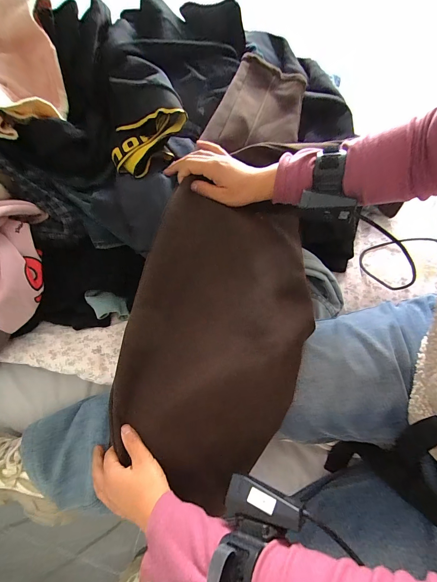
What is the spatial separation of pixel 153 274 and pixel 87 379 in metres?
0.229

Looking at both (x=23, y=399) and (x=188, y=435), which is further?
(x=23, y=399)

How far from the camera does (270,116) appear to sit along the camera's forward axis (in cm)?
58.8

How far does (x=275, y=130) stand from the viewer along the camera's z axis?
58.5 centimetres

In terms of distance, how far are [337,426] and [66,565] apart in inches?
35.66

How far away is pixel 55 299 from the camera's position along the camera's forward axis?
49.1cm

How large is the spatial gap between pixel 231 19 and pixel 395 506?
96.3 centimetres

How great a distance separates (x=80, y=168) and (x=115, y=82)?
5.44 inches

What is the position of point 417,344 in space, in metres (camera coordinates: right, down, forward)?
(0.260, 0.075, 0.361)

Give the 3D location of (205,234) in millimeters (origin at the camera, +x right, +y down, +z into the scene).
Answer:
(-20, -77, 402)

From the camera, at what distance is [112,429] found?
320 millimetres

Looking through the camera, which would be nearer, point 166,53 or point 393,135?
point 393,135

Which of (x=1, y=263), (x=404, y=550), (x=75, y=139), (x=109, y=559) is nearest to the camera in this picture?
(x=404, y=550)

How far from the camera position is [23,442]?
1.219 feet

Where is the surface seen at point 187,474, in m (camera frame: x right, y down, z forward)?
(-0.037, 0.222, 0.298)

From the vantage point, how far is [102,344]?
0.448 meters

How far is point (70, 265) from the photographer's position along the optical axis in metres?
0.491

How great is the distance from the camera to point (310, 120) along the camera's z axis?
23.94 inches

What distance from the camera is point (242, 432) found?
0.980 ft

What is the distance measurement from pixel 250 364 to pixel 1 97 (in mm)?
484

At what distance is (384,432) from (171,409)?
27.9 cm

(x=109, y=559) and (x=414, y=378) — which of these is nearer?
(x=414, y=378)

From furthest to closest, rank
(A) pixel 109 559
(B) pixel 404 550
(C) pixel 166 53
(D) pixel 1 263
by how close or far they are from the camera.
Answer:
(A) pixel 109 559, (C) pixel 166 53, (D) pixel 1 263, (B) pixel 404 550
